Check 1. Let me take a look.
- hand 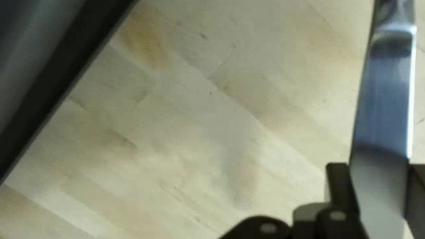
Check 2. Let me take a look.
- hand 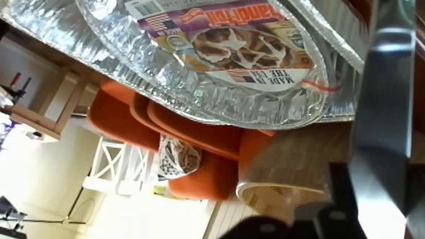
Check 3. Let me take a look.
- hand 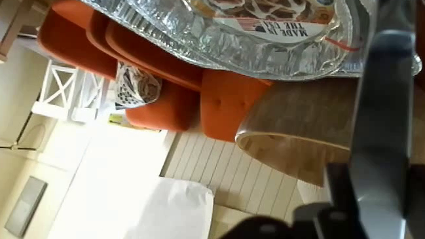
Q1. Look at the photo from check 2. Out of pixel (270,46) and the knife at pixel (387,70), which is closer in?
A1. The knife at pixel (387,70).

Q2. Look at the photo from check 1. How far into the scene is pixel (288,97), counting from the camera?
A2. About 26.9 cm.

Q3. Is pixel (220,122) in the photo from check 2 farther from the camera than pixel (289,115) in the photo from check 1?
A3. Yes.

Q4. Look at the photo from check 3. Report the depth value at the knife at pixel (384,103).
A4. About 16.0 cm.

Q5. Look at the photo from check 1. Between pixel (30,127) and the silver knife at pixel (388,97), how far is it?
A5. About 21.0 cm.

